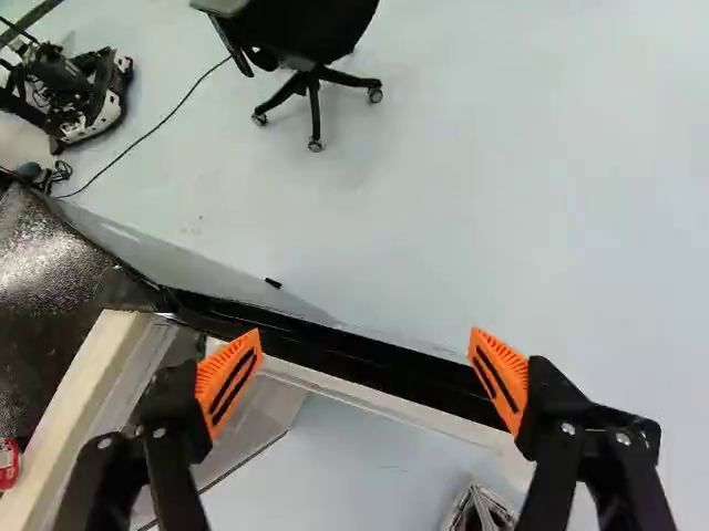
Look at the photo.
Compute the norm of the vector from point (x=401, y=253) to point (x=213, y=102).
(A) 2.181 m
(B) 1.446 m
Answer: B
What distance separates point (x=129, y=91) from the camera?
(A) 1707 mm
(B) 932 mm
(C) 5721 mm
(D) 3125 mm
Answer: A
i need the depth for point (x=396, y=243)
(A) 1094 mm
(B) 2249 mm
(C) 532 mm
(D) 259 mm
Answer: A
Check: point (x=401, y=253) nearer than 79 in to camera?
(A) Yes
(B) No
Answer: A
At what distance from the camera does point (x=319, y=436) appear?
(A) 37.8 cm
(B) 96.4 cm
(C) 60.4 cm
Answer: B
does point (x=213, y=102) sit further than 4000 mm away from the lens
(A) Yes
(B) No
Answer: B
